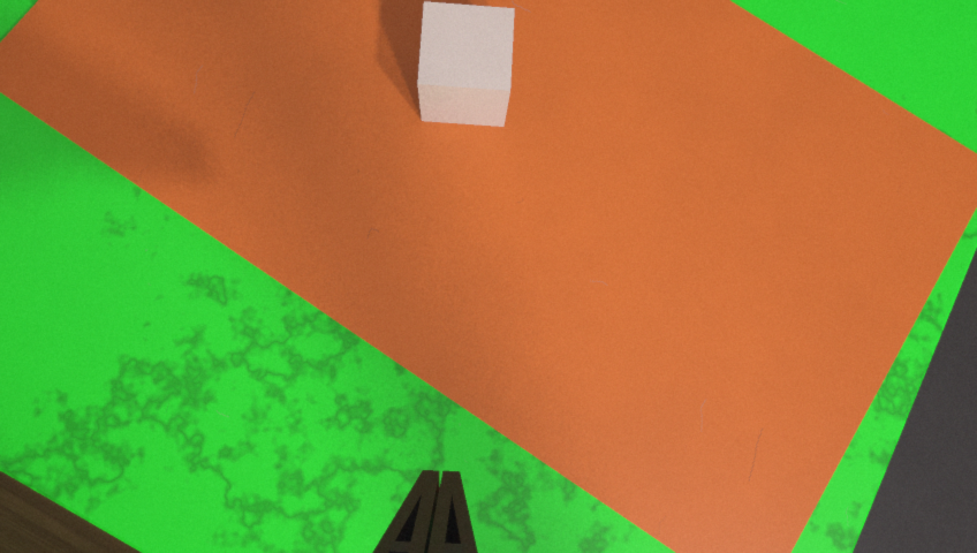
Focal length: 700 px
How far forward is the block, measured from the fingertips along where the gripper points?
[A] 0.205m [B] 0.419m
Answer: [A]
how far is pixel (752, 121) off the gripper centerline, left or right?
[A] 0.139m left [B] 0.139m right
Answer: [B]
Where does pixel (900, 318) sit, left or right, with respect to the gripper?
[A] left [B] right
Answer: [B]
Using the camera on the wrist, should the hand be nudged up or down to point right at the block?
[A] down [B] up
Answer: [B]
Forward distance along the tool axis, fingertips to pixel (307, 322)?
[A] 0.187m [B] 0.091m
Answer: [A]
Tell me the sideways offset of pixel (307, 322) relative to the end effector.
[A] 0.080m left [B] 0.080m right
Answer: [A]
